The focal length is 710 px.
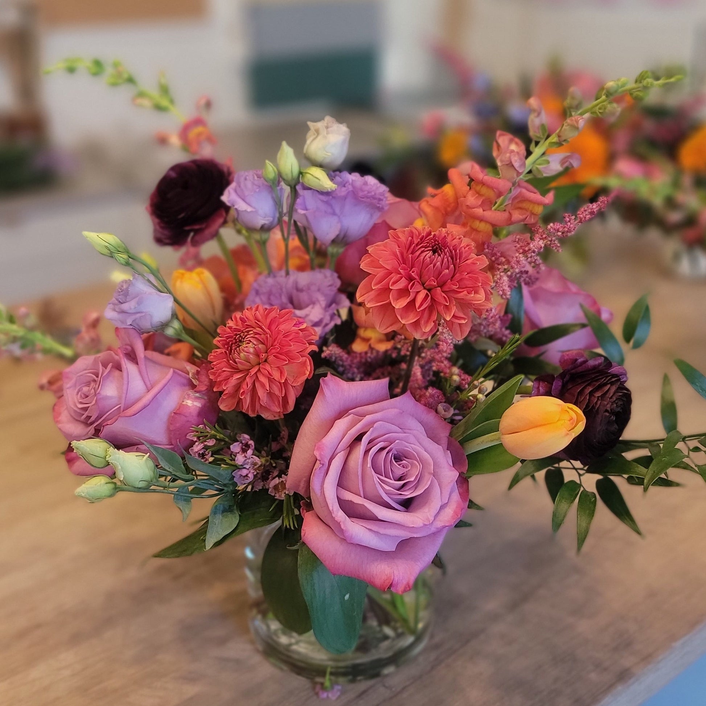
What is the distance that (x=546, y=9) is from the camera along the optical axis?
131 inches

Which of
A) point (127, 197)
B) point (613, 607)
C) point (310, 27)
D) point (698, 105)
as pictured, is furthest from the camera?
point (310, 27)

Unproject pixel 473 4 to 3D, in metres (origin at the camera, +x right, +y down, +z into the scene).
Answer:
(0.59, -1.70, 3.50)

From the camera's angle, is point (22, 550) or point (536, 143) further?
point (22, 550)

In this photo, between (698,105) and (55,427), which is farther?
(698,105)

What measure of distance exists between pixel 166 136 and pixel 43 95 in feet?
7.47

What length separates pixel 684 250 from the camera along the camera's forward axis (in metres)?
1.35

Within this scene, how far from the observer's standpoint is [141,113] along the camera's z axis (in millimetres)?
2863

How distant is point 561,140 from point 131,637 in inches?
21.8

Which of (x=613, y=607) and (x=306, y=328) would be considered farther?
(x=613, y=607)

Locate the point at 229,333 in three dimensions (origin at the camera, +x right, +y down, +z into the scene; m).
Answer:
(-0.08, -0.01, 0.46)

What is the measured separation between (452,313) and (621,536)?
1.46 feet

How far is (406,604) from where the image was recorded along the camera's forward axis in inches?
25.0

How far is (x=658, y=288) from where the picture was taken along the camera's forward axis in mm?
1323

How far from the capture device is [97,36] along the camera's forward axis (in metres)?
2.62

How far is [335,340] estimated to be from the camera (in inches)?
22.3

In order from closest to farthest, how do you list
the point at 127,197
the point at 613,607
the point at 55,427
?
the point at 613,607 → the point at 55,427 → the point at 127,197

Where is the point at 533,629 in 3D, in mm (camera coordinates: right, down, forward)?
(163, 250, 647)

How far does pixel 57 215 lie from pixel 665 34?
242 centimetres

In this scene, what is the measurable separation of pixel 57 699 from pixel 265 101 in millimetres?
2830

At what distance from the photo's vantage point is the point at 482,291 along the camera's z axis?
1.43 ft

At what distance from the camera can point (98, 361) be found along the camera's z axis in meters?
0.50

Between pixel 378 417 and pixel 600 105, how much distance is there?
28 centimetres
